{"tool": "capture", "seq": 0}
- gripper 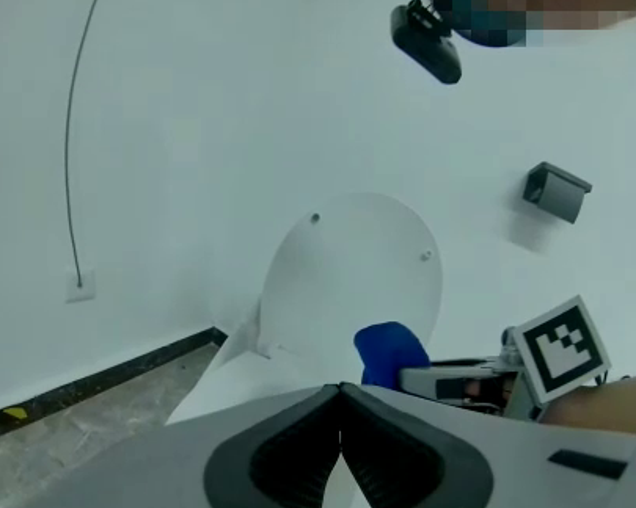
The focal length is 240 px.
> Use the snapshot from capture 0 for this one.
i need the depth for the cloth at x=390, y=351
Around 24.6 centimeters.
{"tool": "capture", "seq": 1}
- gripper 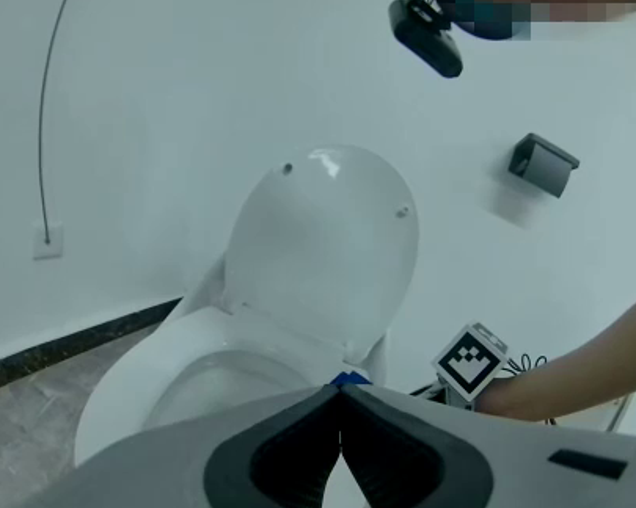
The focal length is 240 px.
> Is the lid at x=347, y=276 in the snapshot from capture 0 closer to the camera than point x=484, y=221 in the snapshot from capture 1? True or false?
True.
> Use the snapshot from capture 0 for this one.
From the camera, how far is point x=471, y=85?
Around 61.9 centimeters.
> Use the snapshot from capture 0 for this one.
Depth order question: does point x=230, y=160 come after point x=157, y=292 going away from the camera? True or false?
True.
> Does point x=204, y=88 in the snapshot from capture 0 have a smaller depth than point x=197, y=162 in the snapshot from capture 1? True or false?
True.
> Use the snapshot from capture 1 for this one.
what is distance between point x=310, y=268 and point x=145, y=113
Around 70.5 centimeters.
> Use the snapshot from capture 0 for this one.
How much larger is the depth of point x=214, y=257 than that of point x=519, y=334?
Around 85.0 centimeters.
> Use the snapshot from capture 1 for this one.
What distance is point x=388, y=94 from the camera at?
Around 67.5 centimeters.
